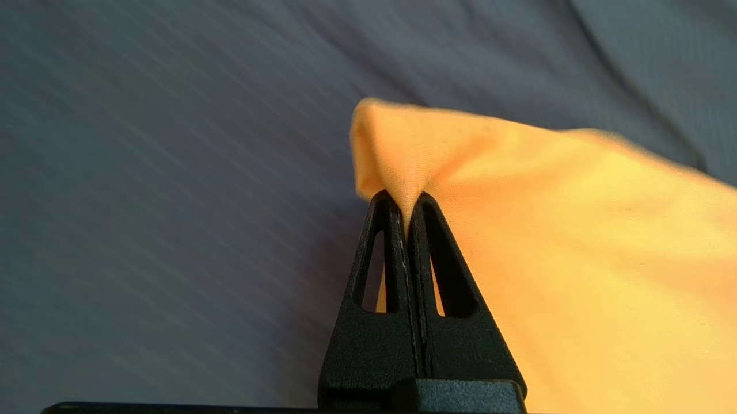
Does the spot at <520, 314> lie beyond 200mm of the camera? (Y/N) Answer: N
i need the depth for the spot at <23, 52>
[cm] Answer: roughly 14.4cm
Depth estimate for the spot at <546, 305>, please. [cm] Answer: roughly 17.0cm
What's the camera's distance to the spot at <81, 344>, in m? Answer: roughly 0.137m
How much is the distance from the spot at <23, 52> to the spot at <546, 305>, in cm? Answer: roughly 24.0cm
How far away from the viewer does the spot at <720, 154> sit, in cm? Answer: roughly 21.1cm
